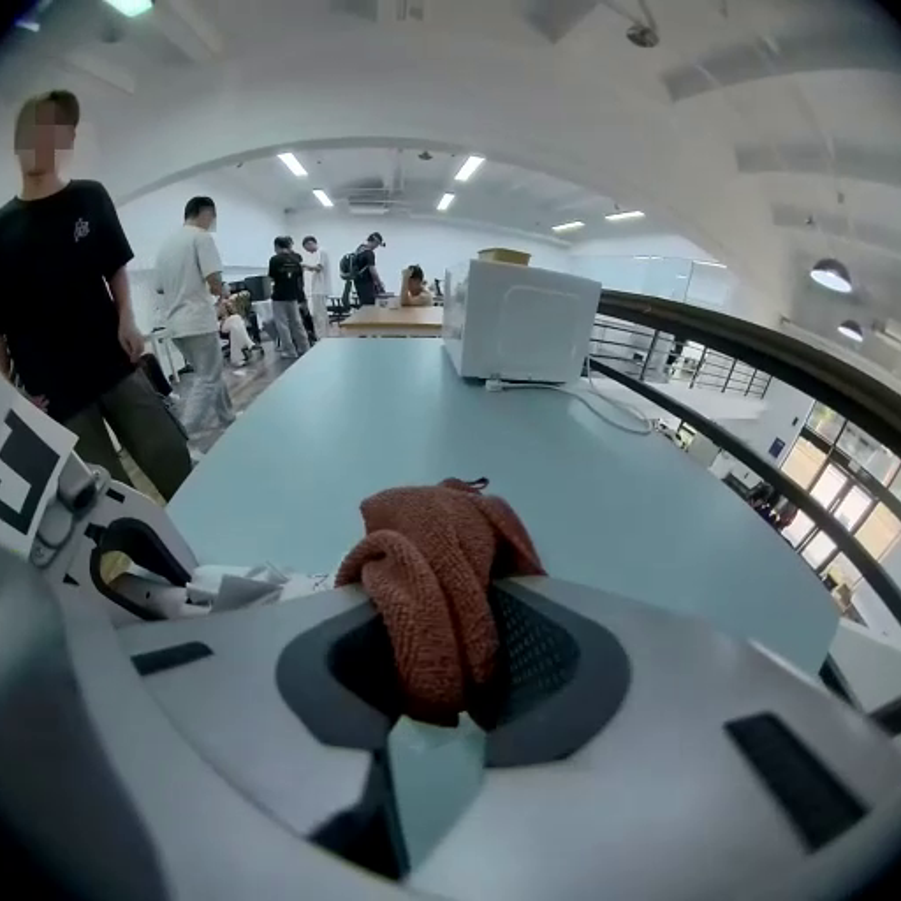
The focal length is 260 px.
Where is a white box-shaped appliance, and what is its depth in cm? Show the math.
Pixel: (514, 324)
Edge pixels: (511, 378), (527, 266)
Span in the image = √((527 − 511)² + (378 − 266)²) = 113 px
Actual span ≈ 23.3 cm
Distance from the camera = focal length × actual span ÷ span in the image = 260 × 23.3 ÷ 113 = 53.6 cm
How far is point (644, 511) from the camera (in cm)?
28.8
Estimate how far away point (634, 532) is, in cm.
26.0
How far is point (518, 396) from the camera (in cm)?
55.2
